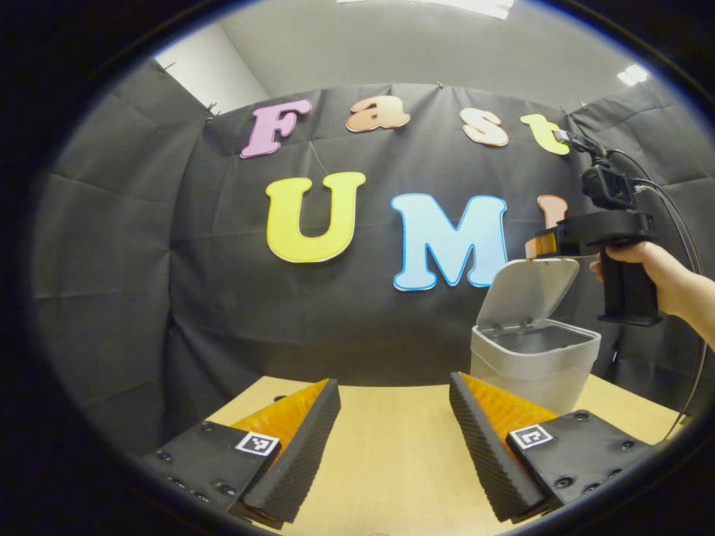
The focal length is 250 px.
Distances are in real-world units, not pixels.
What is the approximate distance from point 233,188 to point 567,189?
140.2 centimetres

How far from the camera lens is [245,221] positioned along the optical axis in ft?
2.755

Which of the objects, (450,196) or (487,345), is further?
(450,196)

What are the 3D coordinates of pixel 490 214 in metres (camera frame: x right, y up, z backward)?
(0.444, 0.209, -0.705)

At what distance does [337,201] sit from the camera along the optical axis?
78.9cm

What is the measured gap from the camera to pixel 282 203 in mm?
819

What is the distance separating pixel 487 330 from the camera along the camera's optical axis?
462 millimetres

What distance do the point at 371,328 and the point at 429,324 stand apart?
186 mm

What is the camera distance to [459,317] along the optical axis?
0.703 m

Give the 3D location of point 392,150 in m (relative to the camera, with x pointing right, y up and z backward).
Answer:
(0.116, 0.493, -0.781)

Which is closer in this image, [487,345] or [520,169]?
[487,345]

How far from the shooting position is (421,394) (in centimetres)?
65.4

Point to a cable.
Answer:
(690, 245)

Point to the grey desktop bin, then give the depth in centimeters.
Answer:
[536, 361], 25.8 centimeters

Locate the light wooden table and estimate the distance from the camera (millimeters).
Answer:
(389, 455), 364 millimeters

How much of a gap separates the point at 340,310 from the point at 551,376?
0.625 metres

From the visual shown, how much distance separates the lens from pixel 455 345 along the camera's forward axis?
69.8cm

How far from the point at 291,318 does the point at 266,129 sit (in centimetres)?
94.0

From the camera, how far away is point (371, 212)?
77.2 centimetres
